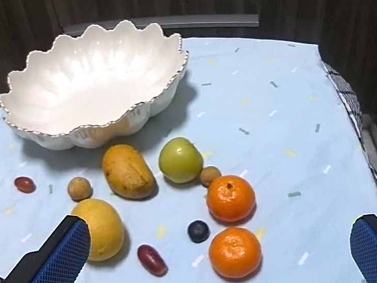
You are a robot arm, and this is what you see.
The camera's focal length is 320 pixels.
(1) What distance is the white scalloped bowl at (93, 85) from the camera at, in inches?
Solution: approximately 19.4 inches
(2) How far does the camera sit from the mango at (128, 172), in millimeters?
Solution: approximately 320 millimeters
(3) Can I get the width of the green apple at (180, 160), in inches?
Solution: approximately 1.8 inches
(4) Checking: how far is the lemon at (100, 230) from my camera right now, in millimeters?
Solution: approximately 248 millimeters
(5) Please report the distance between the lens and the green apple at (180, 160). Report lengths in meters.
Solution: approximately 0.320 meters
